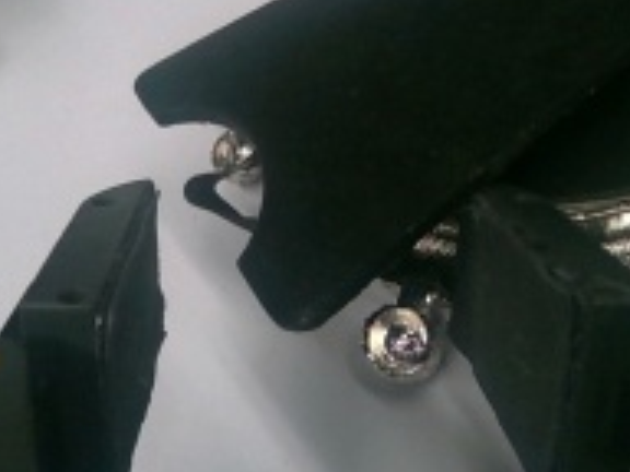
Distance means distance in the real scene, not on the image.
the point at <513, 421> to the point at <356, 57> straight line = 6.5 cm
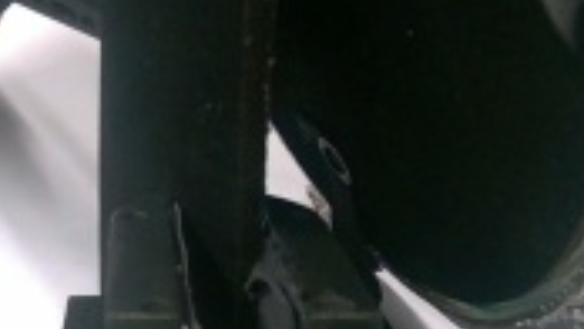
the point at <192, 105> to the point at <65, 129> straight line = 15.5 cm
